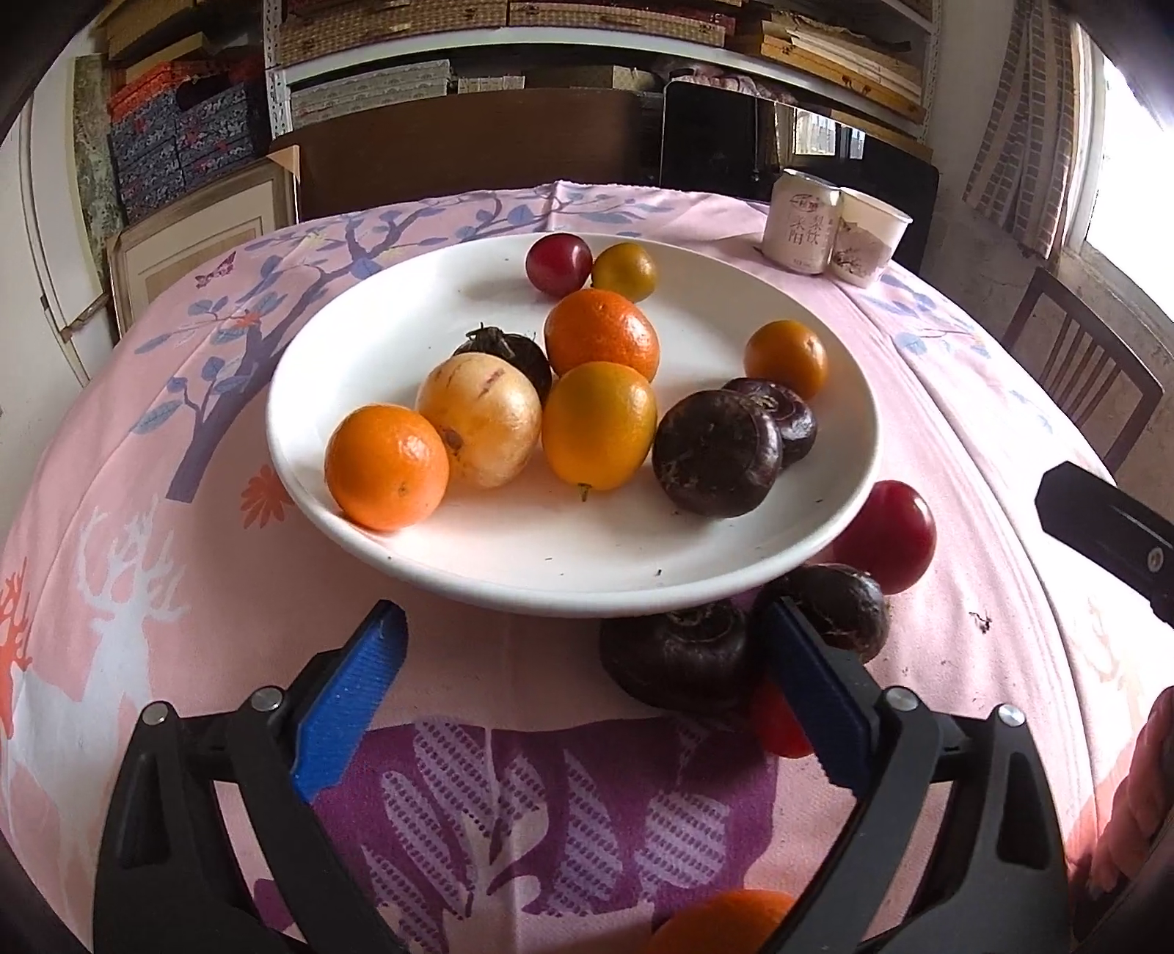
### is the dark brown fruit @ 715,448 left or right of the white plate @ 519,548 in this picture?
right

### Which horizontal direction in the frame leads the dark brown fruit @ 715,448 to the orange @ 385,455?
left

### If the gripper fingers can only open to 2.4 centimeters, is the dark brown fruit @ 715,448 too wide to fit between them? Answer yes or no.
yes

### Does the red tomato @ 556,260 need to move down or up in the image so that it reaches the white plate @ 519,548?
down

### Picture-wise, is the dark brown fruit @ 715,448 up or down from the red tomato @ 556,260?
down

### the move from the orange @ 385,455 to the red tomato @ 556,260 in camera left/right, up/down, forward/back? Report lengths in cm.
right: 3.6, up: 11.6, forward: 12.0

